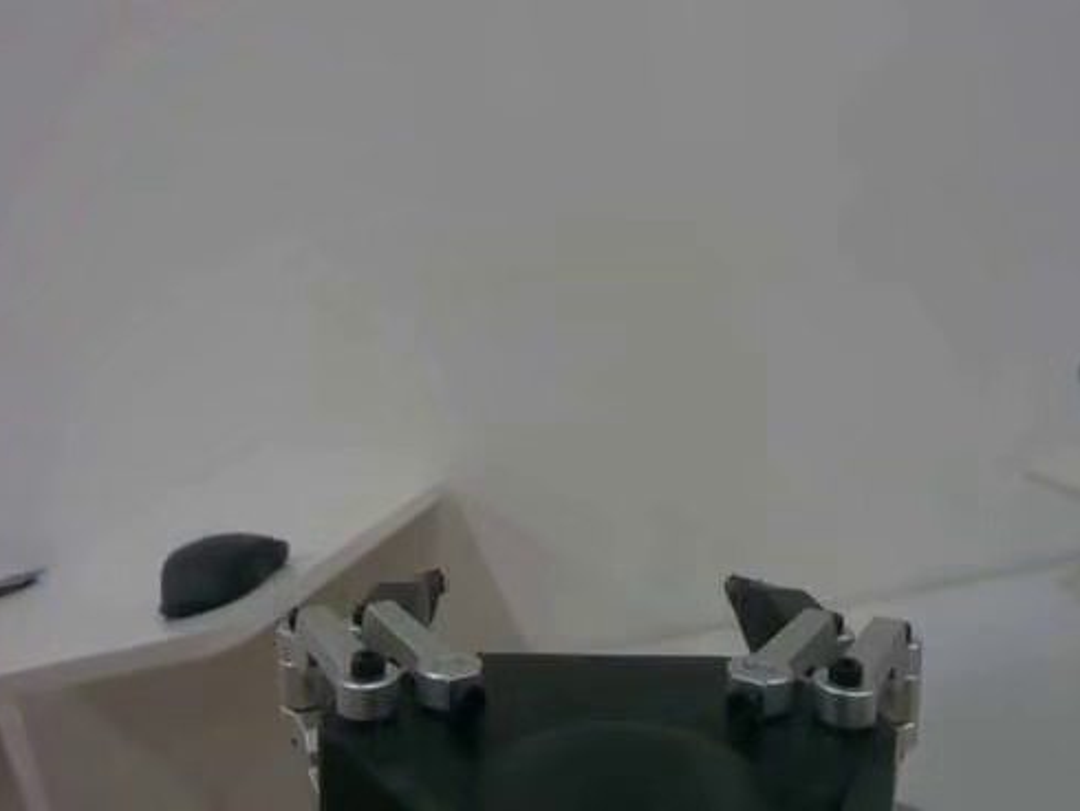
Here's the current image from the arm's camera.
The true length of the black mouse, not its pixel size, is 9 centimeters.
The z-distance from the camera to the black mouse is 47 centimeters.
